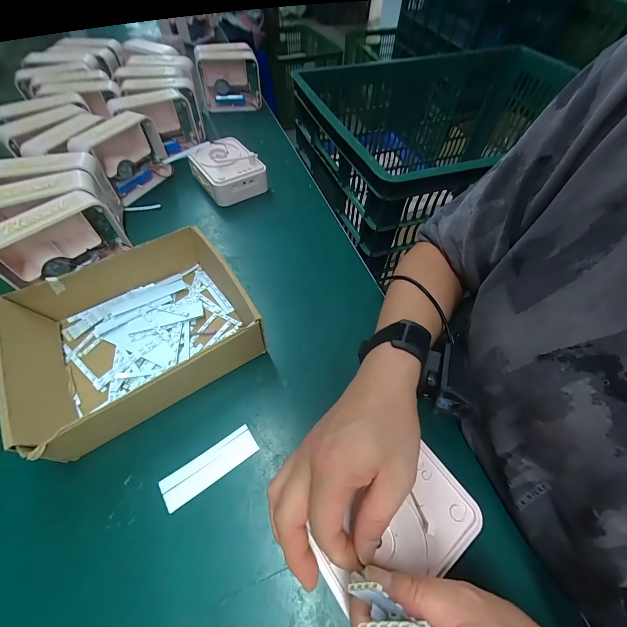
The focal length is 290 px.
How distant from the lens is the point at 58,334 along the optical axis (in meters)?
0.339

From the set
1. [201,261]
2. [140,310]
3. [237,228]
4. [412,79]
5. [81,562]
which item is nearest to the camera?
[81,562]

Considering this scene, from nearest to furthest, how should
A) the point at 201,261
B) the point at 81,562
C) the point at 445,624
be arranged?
the point at 445,624 → the point at 81,562 → the point at 201,261

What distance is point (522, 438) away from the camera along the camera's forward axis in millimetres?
241

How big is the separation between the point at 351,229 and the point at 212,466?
48.1 centimetres

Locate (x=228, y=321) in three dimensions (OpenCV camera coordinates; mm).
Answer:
(-105, 10, 363)

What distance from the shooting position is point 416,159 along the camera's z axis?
92.3cm

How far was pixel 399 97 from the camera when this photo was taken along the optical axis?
73.6cm

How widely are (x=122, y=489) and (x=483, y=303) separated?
0.368 m

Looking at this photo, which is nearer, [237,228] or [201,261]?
[201,261]

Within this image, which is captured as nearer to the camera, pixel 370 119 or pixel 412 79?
pixel 412 79

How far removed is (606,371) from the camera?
0.180 m

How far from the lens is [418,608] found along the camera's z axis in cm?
16.6

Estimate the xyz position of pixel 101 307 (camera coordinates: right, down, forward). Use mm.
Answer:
(-261, -7, 360)

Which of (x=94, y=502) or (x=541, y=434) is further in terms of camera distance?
(x=94, y=502)

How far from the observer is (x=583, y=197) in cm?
18.6

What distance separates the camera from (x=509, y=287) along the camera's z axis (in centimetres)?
24.1

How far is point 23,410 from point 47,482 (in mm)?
78

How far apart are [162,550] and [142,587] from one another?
0.081 feet

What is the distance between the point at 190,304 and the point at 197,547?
24.8cm

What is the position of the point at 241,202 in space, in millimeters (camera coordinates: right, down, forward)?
(-121, -186, 489)

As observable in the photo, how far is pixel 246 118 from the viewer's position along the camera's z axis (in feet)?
2.183

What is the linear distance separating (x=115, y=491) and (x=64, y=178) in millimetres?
355
